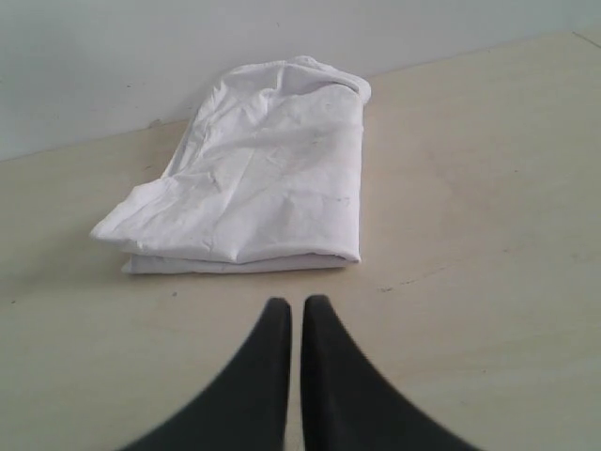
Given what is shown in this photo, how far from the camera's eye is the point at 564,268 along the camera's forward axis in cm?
32.0

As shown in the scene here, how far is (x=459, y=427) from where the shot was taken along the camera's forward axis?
0.253 metres

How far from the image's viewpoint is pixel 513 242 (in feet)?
1.147

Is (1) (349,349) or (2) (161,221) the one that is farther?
(2) (161,221)

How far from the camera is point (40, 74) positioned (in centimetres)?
62.8

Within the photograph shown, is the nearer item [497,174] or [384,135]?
[497,174]

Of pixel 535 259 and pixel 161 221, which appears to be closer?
pixel 535 259

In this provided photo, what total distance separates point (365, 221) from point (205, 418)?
351mm

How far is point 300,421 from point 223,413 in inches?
9.13

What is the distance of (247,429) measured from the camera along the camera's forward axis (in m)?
0.063

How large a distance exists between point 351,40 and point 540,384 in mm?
485

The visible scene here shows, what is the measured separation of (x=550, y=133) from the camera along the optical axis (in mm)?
449

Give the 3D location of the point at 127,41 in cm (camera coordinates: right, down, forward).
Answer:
(-22.3, -21.3, 60.4)

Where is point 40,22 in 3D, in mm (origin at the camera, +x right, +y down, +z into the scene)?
(-321, -229, 580)

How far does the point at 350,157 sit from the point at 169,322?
0.213 metres

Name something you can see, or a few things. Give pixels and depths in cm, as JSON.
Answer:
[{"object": "T-shirt", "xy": [254, 183], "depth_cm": 45.3}]

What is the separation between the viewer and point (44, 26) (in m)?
0.585

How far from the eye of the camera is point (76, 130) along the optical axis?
0.687 m
